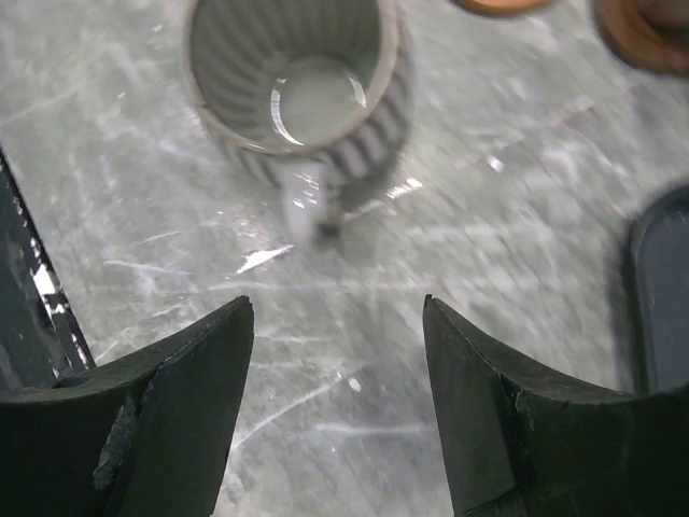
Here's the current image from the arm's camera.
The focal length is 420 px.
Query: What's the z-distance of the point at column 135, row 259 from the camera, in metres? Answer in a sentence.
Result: The point at column 135, row 259 has a depth from the camera of 0.244 metres.
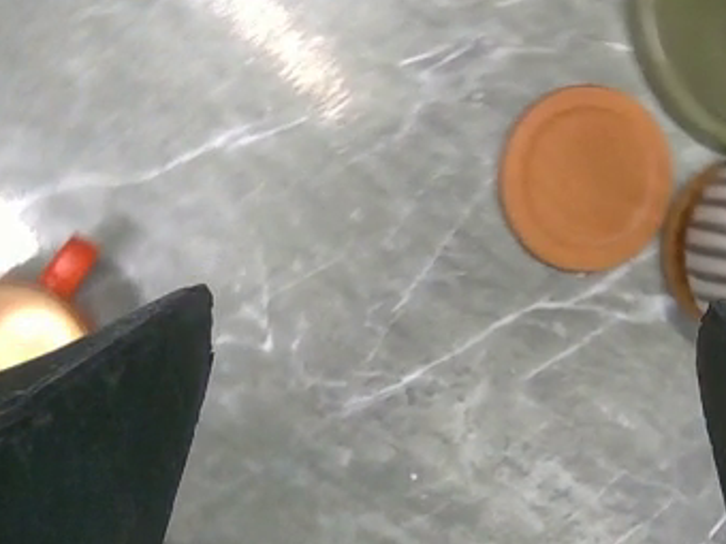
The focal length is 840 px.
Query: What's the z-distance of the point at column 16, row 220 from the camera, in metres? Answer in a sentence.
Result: The point at column 16, row 220 has a depth from the camera of 0.364 metres.
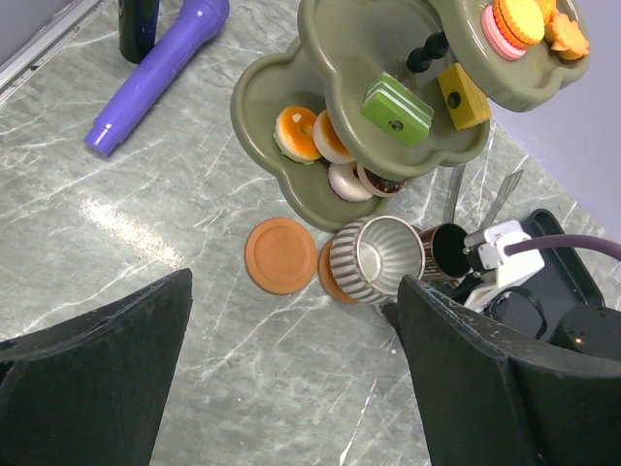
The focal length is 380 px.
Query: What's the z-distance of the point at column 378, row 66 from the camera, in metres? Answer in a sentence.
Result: The point at column 378, row 66 has a depth from the camera of 0.373 metres.
